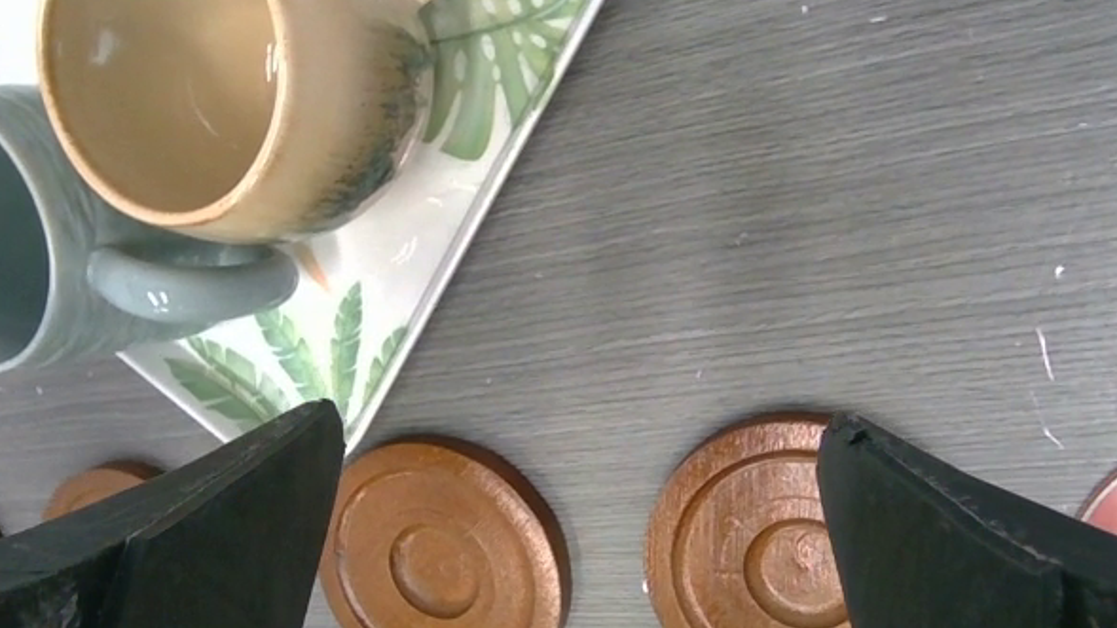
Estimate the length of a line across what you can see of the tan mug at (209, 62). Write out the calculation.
Real size ≈ 10.6 cm
Opposite edges: (40, 80), (425, 41)
Apparent size = √((425 − 40)² + (80 − 41)²) = 387 px
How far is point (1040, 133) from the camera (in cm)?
23.3
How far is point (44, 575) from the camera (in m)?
0.073
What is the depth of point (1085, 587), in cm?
7.1
